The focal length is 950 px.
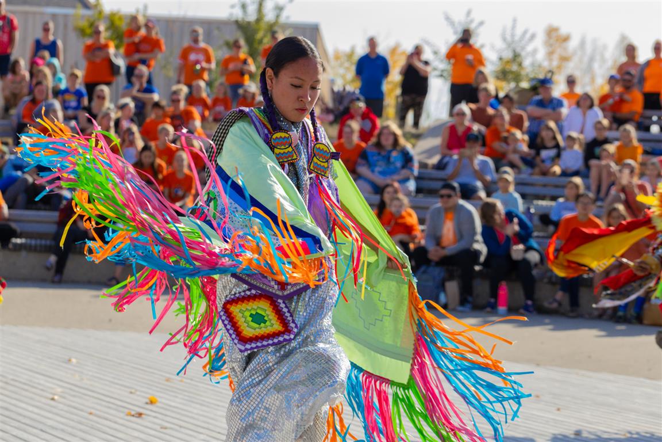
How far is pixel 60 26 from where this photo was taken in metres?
20.6

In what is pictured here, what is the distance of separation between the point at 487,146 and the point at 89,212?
32.2 ft

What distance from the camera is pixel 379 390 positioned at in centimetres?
407

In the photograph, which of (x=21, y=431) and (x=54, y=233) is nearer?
(x=21, y=431)

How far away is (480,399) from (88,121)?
948cm

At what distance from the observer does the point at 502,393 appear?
4.01 meters

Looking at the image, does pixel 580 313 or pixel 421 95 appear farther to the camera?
pixel 421 95

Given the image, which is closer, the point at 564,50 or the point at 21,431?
the point at 21,431

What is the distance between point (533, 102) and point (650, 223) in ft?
26.8

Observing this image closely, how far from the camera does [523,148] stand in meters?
12.6

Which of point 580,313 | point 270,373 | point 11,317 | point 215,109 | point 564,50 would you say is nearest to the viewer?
point 270,373

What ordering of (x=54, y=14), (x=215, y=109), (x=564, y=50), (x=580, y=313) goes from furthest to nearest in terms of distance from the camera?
(x=564, y=50), (x=54, y=14), (x=215, y=109), (x=580, y=313)

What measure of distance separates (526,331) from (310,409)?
5554 millimetres

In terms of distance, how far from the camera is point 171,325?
836cm

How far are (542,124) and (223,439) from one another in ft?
32.1

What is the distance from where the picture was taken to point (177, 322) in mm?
8547

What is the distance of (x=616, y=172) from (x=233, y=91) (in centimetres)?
653

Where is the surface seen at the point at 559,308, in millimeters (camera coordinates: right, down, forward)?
(2338, 891, 9719)

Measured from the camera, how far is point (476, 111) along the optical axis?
45.2 ft

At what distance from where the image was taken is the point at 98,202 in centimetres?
345

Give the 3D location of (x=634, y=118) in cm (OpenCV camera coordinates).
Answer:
(454, -153, 1420)

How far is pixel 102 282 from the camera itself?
10492 millimetres

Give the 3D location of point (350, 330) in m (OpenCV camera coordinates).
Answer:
(0.09, 0.47, 4.13)
